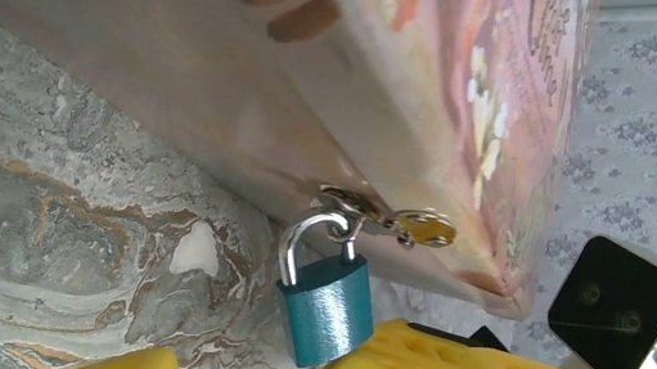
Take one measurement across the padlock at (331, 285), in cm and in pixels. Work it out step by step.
Actual size ~ 2.2 cm
Edge pixels: (282, 295), (368, 279)
Size in pixels = sqrt((368 - 282)**2 + (295 - 279)**2) = 87 px
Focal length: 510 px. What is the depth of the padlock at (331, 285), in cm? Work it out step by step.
Depth = focal length * actual size / size in pixels = 510 * 2.2 / 87 = 12.9 cm
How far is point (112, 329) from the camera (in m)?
0.14
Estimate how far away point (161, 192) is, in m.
0.15
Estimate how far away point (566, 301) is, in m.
0.17
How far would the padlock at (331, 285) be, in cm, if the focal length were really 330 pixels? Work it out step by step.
Depth = focal length * actual size / size in pixels = 330 * 2.2 / 87 = 8.3 cm
